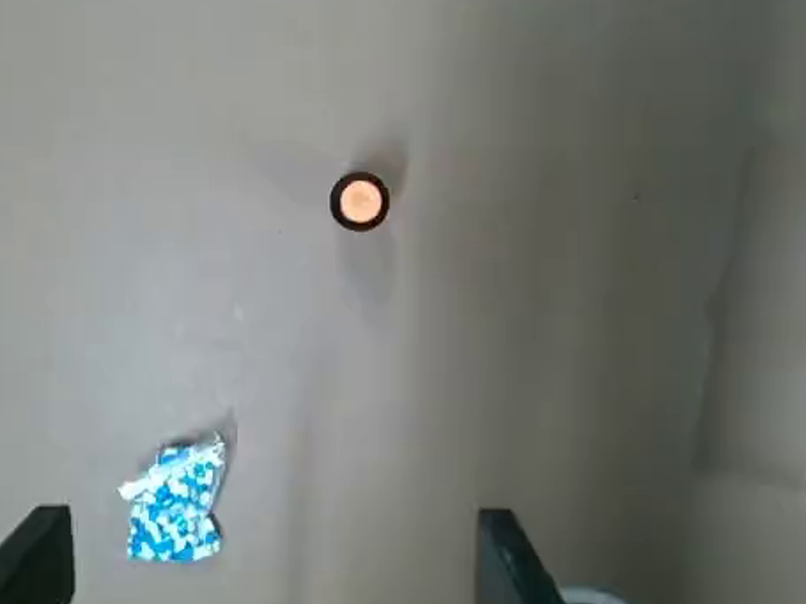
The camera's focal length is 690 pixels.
Find the left/right offset of the orange-capped bottle relative to the tips of the gripper. (in mm) 35mm to the right
how much further forward from fingertips to the orange-capped bottle
(in mm) 349mm
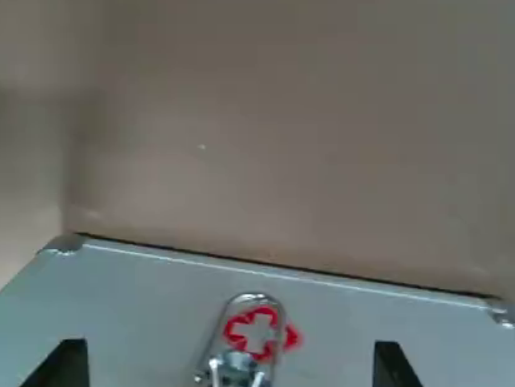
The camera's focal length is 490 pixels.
Find the left/right offset of the red cross @ 256,335 relative to the tips of the gripper. (in mm) 6mm to the right
how much further forward from fingertips to the red cross @ 256,335
(in mm) 38mm
